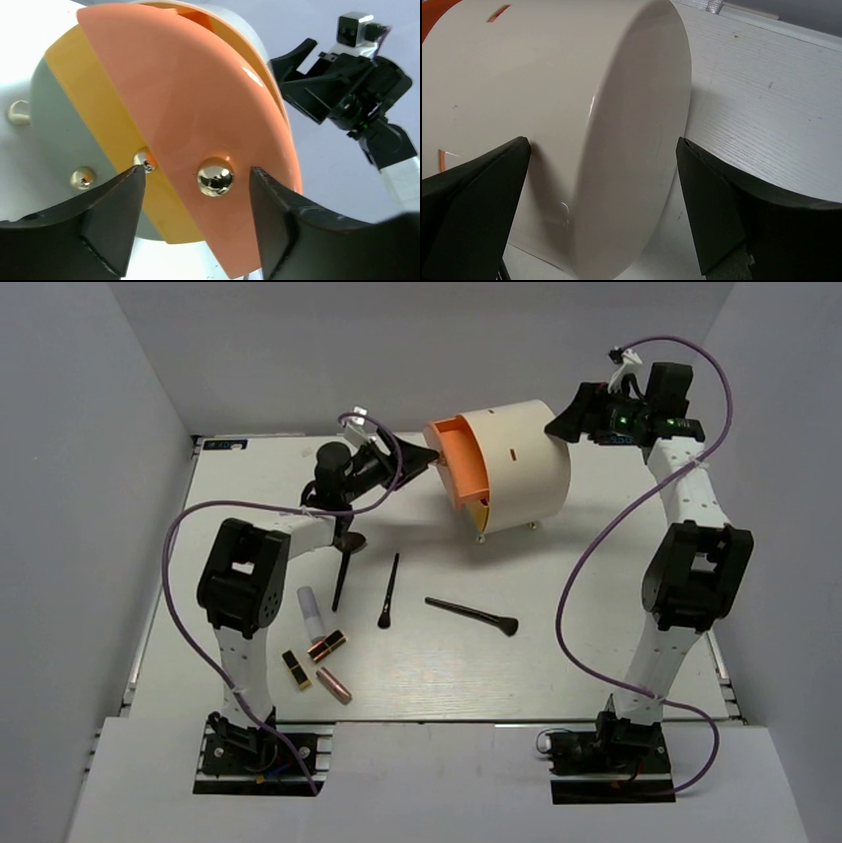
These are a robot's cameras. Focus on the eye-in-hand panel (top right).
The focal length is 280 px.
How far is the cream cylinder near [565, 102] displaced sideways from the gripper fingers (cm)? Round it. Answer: 2 cm left
